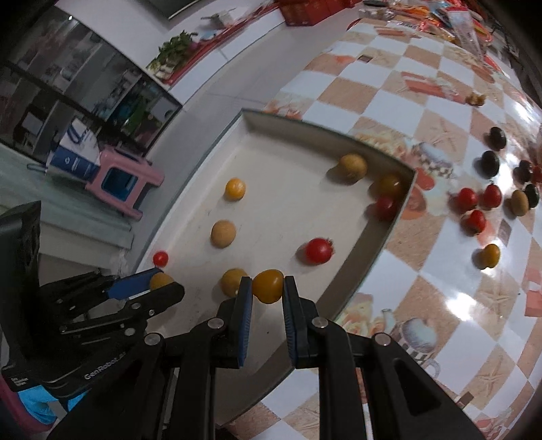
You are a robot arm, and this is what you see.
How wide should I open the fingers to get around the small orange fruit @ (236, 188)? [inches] I'd put it at 0.8 inches.
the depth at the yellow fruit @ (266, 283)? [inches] Estimated at 4.6 inches.
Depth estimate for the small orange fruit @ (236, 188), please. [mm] Its depth is about 211 millimetres.
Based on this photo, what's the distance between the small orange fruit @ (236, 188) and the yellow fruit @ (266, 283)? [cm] Estimated: 12.4 centimetres.
